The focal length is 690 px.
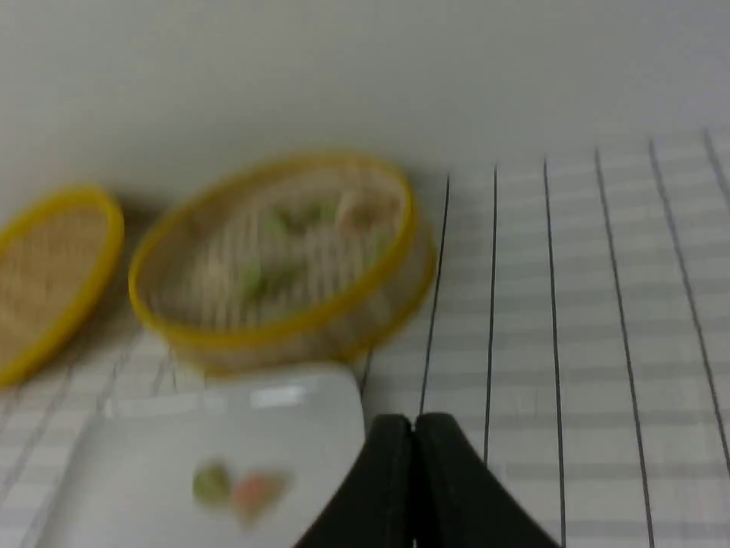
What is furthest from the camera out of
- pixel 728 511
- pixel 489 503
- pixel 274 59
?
pixel 274 59

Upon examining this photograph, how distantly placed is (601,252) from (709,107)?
0.189 m

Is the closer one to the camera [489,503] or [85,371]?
[489,503]

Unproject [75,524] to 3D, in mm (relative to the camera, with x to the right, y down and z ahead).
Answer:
(-202, 175, 488)

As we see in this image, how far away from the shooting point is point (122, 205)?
2.652 ft

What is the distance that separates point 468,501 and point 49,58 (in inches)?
27.54

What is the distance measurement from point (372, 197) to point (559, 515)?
320mm

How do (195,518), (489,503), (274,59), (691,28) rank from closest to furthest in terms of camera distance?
(489,503), (195,518), (691,28), (274,59)

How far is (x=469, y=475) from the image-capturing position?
3.59 inches

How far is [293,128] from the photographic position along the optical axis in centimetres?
68.7

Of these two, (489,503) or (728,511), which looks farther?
(728,511)

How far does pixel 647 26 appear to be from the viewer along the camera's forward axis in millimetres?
554

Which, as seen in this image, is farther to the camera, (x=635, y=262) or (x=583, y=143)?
(x=583, y=143)

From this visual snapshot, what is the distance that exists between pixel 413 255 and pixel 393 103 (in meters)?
0.183

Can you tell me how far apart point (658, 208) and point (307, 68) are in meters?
0.327

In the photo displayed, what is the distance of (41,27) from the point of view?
64.2 cm

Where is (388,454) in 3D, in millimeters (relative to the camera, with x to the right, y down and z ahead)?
(3, 26, 97)

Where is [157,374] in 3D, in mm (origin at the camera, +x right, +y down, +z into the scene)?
(-174, 84, 587)

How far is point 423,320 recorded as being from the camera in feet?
1.742

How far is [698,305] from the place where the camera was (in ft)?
1.518

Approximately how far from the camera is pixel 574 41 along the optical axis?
0.573m

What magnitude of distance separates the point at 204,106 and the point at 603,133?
38.1cm

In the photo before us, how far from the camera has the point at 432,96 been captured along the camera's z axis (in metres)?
0.633
